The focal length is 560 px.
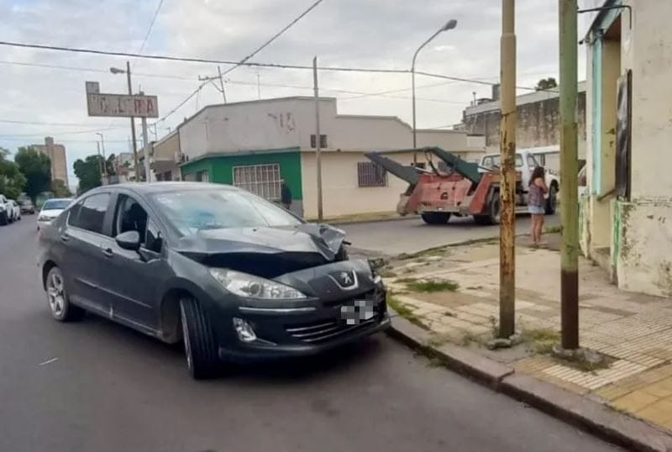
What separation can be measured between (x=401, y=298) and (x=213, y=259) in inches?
119

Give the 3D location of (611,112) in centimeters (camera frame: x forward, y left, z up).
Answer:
(813, -396, 164)

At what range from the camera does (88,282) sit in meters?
5.89

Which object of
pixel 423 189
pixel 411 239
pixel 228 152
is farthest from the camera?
pixel 228 152

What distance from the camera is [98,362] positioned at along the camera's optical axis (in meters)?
5.04

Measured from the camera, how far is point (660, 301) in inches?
234

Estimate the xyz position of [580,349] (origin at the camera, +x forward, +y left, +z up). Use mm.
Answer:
(4430, -1915, -972)

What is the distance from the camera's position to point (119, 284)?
5324 mm

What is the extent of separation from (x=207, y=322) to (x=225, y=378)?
501mm

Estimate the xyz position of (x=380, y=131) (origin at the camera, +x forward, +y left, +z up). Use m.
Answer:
(25.52, -2.03, 4.27)

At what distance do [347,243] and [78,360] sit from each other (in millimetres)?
2675

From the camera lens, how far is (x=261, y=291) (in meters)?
4.26

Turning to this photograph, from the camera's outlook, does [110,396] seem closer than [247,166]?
Yes

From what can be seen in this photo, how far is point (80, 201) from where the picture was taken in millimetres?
6629

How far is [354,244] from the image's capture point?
539 inches

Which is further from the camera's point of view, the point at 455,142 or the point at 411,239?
the point at 455,142

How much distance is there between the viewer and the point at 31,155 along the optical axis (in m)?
65.6

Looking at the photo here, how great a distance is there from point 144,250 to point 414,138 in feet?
60.7

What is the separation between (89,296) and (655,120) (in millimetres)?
6253

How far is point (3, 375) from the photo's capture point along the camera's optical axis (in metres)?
4.77

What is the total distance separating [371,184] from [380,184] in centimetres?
45

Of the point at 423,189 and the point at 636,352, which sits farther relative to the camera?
the point at 423,189

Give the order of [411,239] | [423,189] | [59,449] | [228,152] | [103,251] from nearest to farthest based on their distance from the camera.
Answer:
[59,449] < [103,251] < [411,239] < [423,189] < [228,152]
